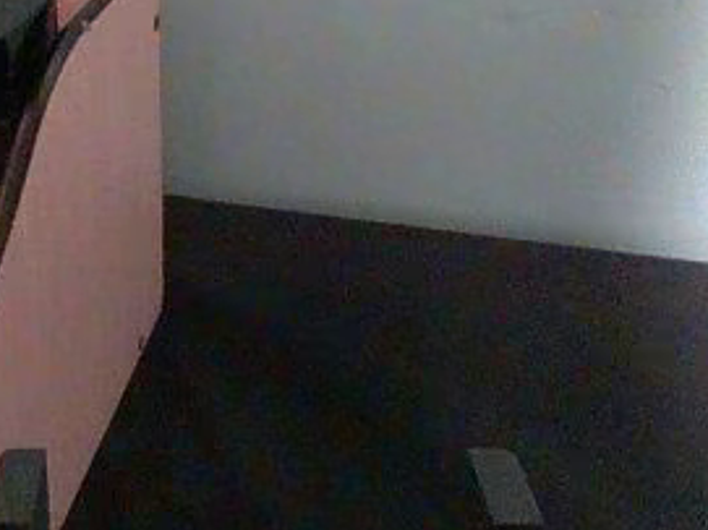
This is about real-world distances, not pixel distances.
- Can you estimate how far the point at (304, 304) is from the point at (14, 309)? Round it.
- Roughly 17cm in a straight line.
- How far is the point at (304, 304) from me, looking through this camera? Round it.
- Approximately 39cm.
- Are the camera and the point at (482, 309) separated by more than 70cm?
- No
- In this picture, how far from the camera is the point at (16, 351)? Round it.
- It's 24cm away.
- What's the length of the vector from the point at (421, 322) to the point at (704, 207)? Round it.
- It's about 14cm.
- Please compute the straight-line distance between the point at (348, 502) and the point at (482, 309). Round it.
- It comes to 11cm.
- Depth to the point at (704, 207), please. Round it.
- Estimated at 44cm.
